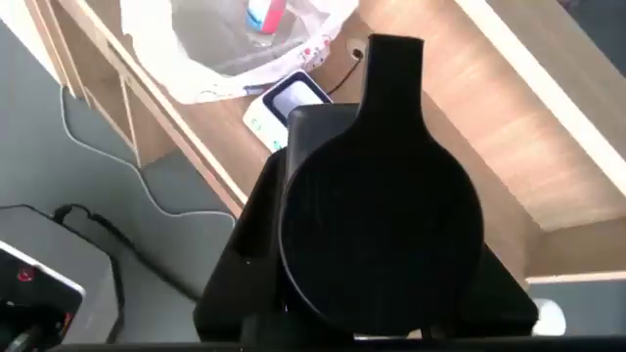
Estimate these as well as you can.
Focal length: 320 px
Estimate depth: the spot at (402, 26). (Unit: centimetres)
57 cm.
